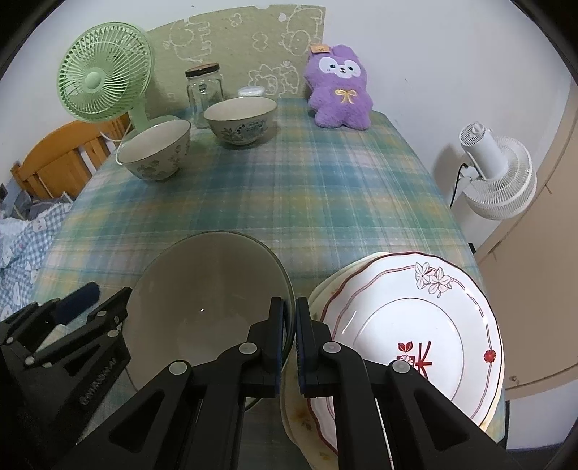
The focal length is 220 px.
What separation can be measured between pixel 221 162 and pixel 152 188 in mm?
120

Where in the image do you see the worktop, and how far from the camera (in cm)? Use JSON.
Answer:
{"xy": [307, 188], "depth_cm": 28.5}

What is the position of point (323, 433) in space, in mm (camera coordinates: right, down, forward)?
(21, 111, 98)

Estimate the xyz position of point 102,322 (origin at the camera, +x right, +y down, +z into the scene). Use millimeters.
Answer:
(-106, 43, 90)

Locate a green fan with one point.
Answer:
[105, 82]

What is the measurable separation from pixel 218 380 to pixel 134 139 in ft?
1.27

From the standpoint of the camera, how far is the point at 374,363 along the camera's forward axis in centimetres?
7.1

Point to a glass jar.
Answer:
(205, 91)

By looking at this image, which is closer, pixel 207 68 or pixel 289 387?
pixel 289 387

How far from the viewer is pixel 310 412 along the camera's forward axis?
0.360 feet

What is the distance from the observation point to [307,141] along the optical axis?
35.8 cm

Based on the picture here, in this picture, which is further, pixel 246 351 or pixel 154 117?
pixel 154 117

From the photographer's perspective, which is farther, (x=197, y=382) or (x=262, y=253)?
(x=262, y=253)

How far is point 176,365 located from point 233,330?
89mm

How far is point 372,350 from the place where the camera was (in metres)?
0.15

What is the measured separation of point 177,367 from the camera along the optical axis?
0.209ft

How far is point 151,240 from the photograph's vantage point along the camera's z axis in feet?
0.79

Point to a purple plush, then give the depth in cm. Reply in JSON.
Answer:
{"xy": [342, 91], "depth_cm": 34.4}

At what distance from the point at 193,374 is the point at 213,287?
9.7 cm

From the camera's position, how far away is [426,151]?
56.9 cm

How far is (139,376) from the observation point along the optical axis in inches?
4.02
